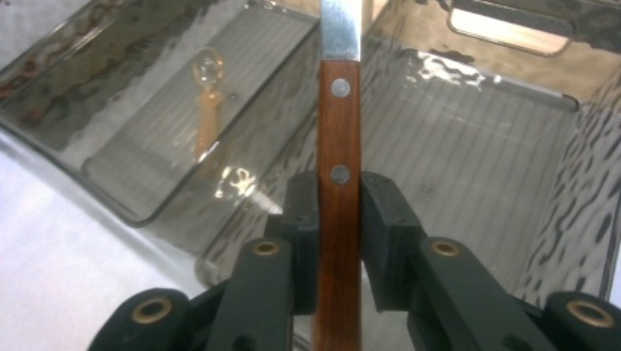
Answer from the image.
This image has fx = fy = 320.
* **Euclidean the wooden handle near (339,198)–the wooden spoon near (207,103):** 9 in
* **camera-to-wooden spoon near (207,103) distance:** 11 in
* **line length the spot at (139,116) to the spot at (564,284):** 13 in
